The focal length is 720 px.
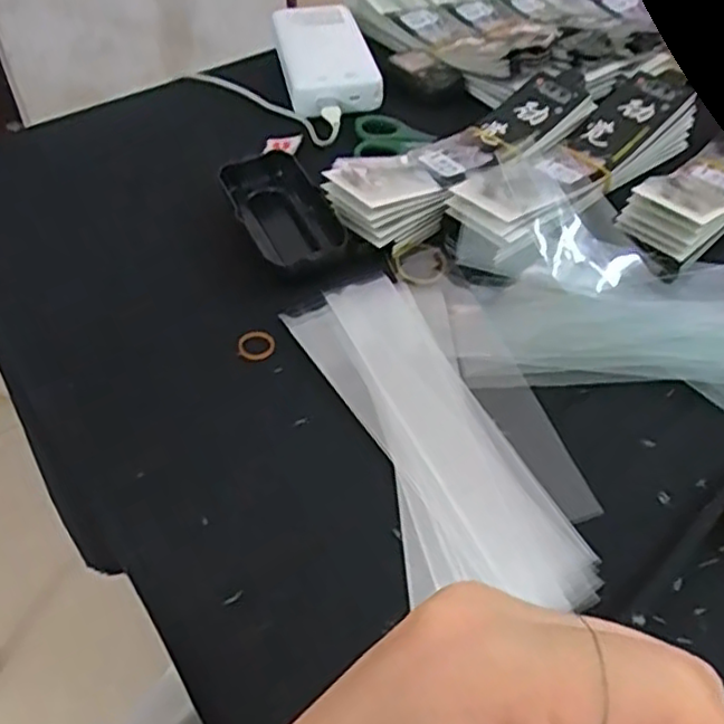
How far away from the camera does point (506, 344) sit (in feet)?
1.297

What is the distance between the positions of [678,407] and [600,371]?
0.138 feet

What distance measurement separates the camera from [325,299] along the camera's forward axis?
0.414 metres

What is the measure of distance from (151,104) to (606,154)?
0.360 meters

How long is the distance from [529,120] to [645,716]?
453mm

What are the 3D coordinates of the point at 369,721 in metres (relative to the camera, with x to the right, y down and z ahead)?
(0.001, 0.058, 0.117)

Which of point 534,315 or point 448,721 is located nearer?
point 448,721

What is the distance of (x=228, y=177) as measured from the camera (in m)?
0.469

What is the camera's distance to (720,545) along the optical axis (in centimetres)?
31.8

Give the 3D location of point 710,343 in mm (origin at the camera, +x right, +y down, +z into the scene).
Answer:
(187, -10, 387)

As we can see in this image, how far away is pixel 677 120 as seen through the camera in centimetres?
50.3

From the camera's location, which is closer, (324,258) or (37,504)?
(324,258)

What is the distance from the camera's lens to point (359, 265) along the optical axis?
16.83 inches

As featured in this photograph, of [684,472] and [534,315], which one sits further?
[534,315]

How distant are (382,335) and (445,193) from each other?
0.106 meters

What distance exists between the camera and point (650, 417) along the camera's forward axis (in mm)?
364

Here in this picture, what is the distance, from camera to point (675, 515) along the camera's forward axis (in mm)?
323

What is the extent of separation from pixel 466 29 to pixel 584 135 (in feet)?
0.574

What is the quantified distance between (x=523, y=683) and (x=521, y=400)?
267 millimetres

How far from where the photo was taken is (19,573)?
1.133 m

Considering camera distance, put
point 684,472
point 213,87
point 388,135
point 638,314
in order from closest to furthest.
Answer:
point 684,472 → point 638,314 → point 388,135 → point 213,87

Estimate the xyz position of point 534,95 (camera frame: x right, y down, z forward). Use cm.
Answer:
(12.2, -18.8, 50.8)

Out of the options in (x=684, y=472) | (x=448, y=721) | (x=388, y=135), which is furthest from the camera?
(x=388, y=135)
